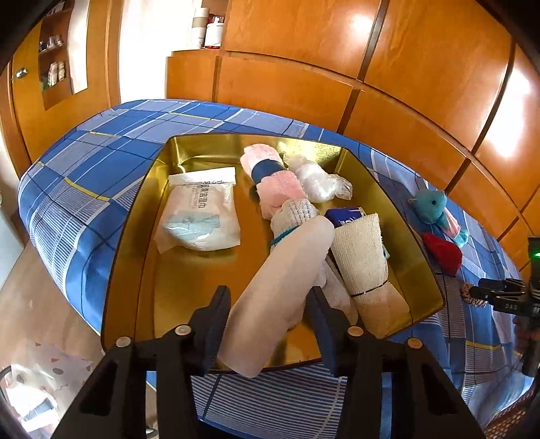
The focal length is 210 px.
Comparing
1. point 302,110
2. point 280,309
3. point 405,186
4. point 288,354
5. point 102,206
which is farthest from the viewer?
point 302,110

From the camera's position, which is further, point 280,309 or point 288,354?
point 288,354

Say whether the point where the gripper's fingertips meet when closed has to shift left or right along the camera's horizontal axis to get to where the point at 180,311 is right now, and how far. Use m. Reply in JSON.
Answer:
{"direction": "left", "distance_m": 0.074}

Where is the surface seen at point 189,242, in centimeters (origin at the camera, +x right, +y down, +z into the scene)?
(-7.4, 0.7, 18.4)

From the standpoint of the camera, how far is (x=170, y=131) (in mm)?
351

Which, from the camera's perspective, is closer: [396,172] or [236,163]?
[236,163]

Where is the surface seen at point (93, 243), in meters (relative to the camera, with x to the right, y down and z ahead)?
(-0.188, 0.008, 0.164)

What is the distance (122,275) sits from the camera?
123mm

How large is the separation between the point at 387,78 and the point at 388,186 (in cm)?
28.9

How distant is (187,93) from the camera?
538mm

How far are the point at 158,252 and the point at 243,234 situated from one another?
9.1cm

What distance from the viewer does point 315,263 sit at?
0.12 m

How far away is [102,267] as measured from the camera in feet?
0.51

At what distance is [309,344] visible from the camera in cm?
15.5

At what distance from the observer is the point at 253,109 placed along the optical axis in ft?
1.68

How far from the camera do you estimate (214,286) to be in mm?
176

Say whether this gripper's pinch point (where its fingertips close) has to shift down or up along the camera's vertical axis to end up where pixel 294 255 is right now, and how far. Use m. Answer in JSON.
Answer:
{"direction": "up", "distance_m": 0.023}

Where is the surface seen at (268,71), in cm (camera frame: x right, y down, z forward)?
(0.1, -43.1, 42.0)

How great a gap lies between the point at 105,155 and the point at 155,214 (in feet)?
0.75

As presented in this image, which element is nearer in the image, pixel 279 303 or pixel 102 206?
pixel 279 303

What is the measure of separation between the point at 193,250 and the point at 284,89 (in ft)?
1.59

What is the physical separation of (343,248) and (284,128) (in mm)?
359

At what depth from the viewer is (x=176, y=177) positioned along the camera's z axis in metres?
0.23

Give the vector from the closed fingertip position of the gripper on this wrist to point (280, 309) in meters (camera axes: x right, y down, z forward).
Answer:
(0.007, 0.006, -0.020)

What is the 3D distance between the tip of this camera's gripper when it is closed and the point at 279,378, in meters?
0.07

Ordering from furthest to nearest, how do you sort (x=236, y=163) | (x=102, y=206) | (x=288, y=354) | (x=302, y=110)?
1. (x=302, y=110)
2. (x=236, y=163)
3. (x=102, y=206)
4. (x=288, y=354)

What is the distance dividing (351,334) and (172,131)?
1.455ft
